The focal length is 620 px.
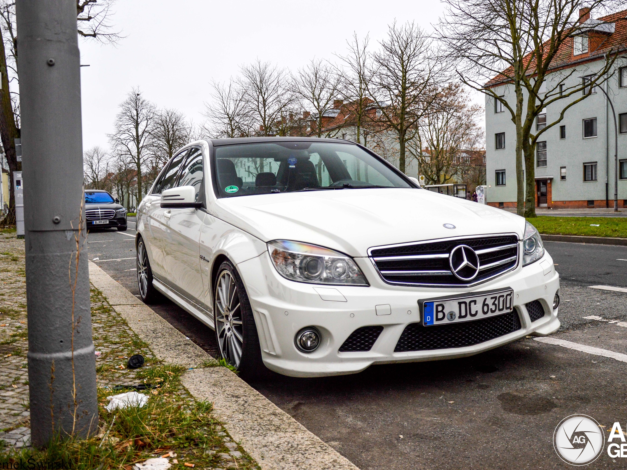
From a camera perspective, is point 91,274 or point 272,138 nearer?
point 272,138

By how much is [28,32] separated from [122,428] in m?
1.59

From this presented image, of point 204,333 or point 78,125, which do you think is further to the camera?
point 204,333

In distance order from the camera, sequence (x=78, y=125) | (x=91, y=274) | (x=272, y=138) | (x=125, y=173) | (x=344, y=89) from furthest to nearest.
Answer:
(x=125, y=173), (x=344, y=89), (x=91, y=274), (x=272, y=138), (x=78, y=125)

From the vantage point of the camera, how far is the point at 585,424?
293cm

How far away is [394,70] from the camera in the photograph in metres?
30.6

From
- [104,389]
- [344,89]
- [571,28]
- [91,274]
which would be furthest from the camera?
[344,89]

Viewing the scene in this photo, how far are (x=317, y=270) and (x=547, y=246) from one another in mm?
11193

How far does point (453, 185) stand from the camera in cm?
3547

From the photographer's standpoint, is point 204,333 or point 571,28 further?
point 571,28

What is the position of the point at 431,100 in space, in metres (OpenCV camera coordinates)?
(5.69, -6.50, 29.81)

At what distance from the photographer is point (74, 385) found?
2.42m

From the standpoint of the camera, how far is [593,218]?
2127 centimetres

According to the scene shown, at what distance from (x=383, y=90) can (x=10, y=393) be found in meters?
29.2

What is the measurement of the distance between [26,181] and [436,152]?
53952mm

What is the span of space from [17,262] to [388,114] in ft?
79.5

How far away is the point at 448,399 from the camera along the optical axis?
3358 mm

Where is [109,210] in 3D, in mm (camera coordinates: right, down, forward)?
(-7498, -888, 22905)

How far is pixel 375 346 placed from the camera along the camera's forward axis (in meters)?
3.26

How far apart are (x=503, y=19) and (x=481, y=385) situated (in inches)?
832

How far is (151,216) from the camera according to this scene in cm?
604

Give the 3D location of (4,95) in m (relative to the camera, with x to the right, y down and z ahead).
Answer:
(-10.88, -4.90, 22.08)

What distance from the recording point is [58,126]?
233 centimetres
